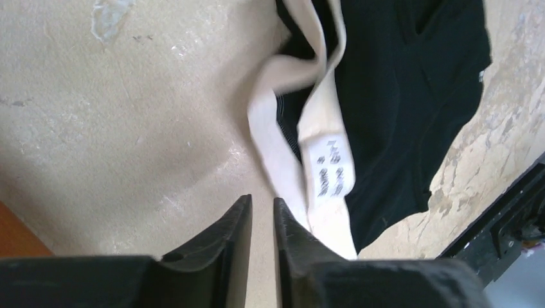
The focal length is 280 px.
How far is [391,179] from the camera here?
25.6 centimetres

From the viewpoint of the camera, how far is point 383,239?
0.928ft

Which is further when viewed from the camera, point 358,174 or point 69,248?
point 358,174

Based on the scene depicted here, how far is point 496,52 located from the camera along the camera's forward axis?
273mm

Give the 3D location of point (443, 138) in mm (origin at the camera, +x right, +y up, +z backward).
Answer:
(165, 16, -272)

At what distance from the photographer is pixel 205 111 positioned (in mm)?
169

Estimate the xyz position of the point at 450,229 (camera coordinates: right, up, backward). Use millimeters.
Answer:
(212, -90, -335)

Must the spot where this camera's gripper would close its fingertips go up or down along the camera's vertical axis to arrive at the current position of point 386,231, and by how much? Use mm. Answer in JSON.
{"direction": "down", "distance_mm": 53}

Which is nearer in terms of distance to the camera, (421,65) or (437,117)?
(421,65)

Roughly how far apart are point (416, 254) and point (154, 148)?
0.998 ft

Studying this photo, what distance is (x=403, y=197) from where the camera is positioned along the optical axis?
0.894 feet

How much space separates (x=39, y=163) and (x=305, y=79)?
15.4cm

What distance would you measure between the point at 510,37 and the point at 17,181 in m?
0.41

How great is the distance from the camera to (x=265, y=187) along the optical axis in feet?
0.67

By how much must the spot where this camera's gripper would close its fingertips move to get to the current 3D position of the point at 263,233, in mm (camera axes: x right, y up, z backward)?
(-3, -36, -67)

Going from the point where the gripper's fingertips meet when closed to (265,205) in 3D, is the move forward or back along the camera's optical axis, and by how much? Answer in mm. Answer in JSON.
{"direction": "forward", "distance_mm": 60}

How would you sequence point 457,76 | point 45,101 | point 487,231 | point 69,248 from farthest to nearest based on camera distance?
point 487,231
point 457,76
point 69,248
point 45,101

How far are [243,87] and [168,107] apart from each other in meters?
0.05

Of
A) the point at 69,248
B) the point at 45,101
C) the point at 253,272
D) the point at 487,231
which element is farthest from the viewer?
the point at 487,231

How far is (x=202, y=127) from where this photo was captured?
171 millimetres

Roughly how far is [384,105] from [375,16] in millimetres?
62

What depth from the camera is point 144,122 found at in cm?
15.7

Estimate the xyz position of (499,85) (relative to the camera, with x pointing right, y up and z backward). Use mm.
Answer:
(237, 75, -291)

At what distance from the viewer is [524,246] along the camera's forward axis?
1.412 ft

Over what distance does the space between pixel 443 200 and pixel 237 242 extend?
299 mm

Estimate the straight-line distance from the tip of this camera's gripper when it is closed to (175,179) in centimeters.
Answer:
6.2

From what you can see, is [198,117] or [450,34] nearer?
[198,117]
